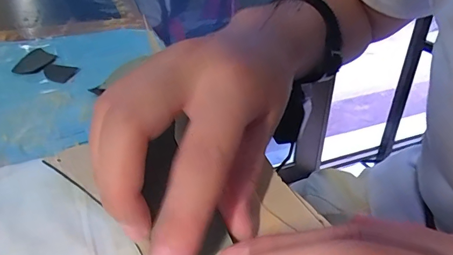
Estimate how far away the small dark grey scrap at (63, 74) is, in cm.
31.3
